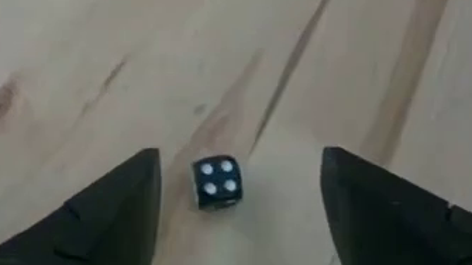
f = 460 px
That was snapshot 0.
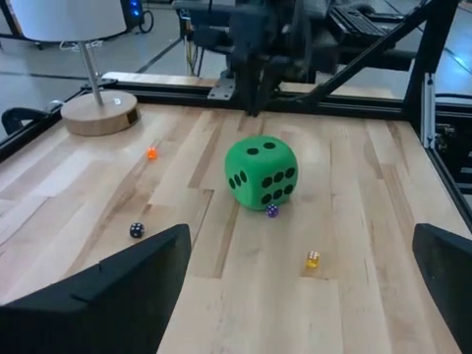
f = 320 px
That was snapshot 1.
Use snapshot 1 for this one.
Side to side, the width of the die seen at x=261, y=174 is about 3.9 inches.
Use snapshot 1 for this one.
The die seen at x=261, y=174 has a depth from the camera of 15.7 inches.
